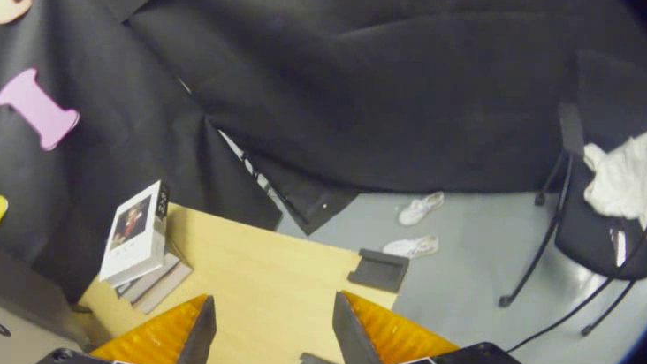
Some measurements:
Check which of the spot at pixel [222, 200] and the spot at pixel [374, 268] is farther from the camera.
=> spot at pixel [222, 200]
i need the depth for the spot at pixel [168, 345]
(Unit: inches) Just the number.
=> 3.1
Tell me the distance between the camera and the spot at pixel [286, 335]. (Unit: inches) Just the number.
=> 12.4
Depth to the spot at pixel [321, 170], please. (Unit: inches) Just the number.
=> 41.4
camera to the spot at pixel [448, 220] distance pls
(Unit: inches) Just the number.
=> 41.5
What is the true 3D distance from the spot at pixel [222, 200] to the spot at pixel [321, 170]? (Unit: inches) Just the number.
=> 15.4
